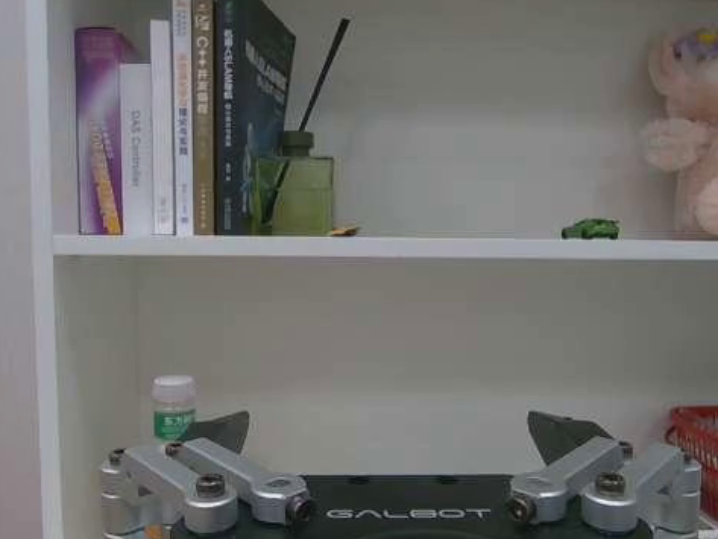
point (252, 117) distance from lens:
25.4 inches
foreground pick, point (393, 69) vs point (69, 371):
point (69, 371)
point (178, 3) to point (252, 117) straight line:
5.2 inches
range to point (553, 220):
31.0 inches
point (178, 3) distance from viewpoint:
22.0 inches
